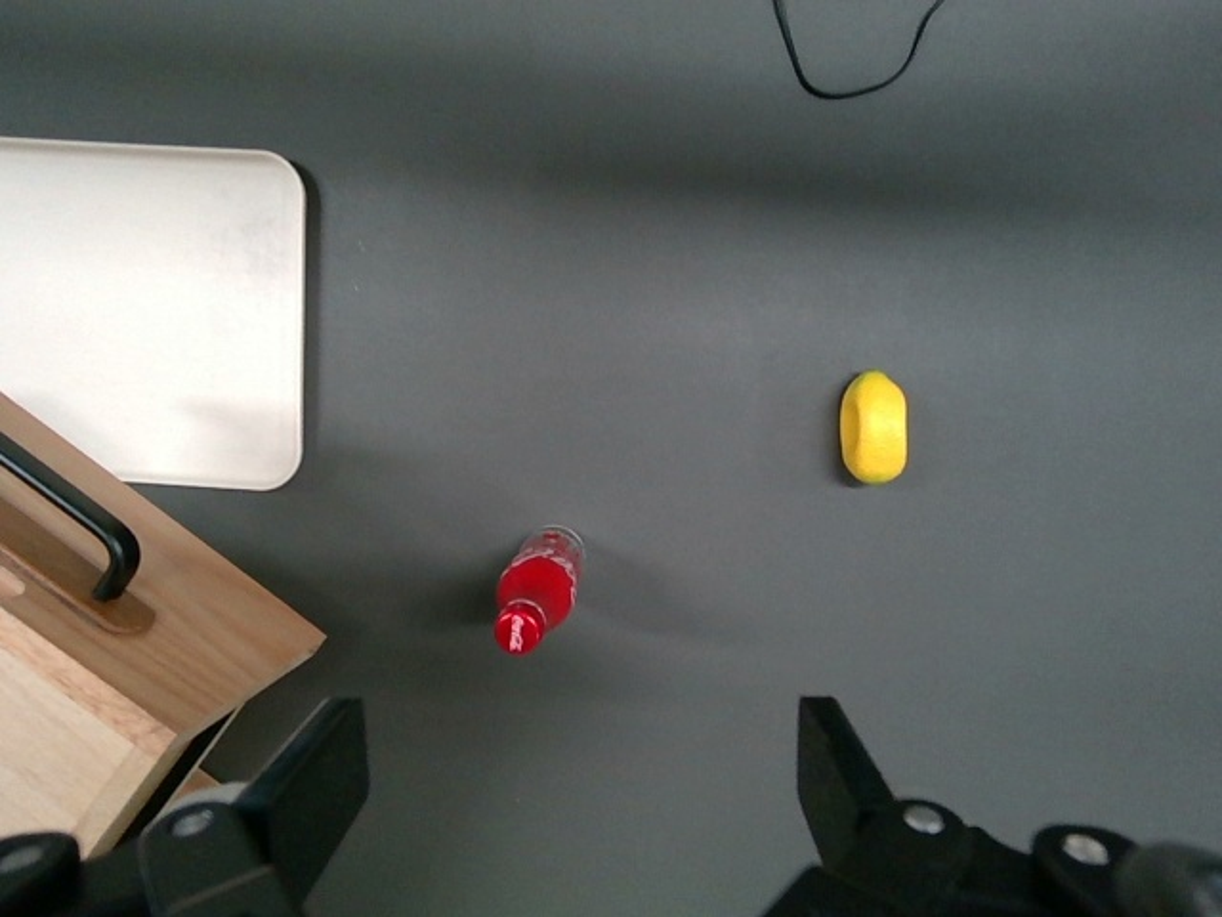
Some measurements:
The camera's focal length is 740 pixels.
the lemon at pixel (875, 426) major axis length	88 mm
the lemon at pixel (875, 426) est. width	55 mm
larger camera distance the lemon at pixel (875, 426) or the red bottle at pixel (535, 593)	The lemon
the red bottle at pixel (535, 593) to the lemon at pixel (875, 426) straight line	278 mm
